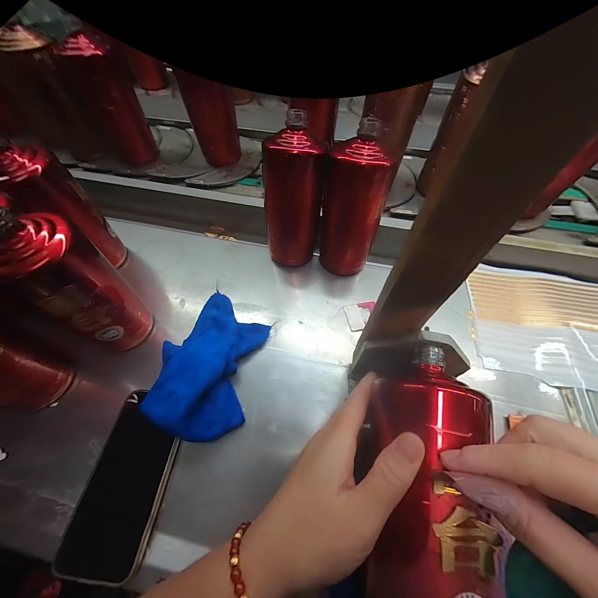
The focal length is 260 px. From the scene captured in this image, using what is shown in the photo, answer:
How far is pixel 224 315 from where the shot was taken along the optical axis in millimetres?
372

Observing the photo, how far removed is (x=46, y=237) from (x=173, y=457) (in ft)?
0.801

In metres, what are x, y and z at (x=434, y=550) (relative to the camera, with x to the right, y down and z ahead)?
(0.078, 0.145, 0.151)

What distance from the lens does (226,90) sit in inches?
16.34

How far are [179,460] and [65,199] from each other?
1.109ft

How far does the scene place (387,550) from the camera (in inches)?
6.75

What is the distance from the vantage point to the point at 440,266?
152mm

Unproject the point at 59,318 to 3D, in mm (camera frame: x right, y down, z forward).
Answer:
(-244, 20, 266)

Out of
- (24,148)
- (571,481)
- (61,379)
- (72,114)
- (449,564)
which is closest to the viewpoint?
(571,481)

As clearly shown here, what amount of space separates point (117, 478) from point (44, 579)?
1.645 feet

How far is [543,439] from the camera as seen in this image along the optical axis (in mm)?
142

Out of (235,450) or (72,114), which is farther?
(72,114)

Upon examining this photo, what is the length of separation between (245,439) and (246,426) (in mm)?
13

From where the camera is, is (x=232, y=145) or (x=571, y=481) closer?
(x=571, y=481)

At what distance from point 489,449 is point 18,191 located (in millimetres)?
469

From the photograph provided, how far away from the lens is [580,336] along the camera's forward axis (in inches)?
13.77

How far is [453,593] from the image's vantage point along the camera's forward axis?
0.144 m

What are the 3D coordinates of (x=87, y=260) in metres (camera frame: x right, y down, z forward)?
(-0.214, -0.039, 0.264)

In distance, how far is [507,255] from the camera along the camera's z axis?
415mm

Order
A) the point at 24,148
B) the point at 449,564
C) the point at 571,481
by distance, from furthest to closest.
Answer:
the point at 24,148
the point at 449,564
the point at 571,481

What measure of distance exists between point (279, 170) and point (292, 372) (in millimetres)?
255

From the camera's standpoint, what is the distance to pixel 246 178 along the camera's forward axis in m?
0.490
